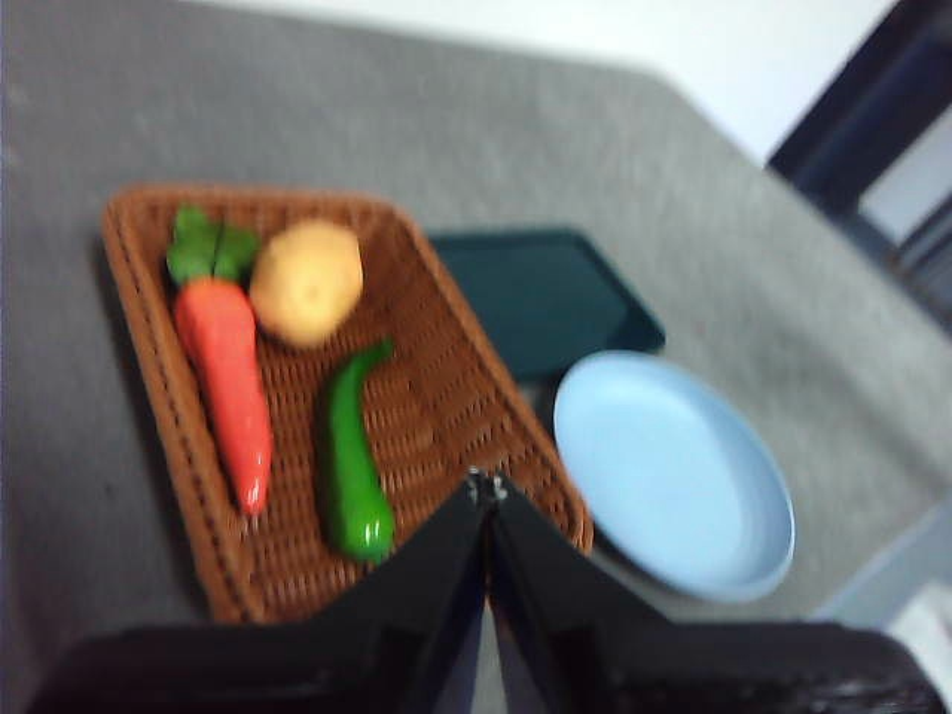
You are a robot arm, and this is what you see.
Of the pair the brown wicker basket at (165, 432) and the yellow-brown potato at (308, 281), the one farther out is the yellow-brown potato.
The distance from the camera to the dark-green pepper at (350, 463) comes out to 34 cm.
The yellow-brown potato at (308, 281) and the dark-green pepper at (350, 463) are 11 cm apart.
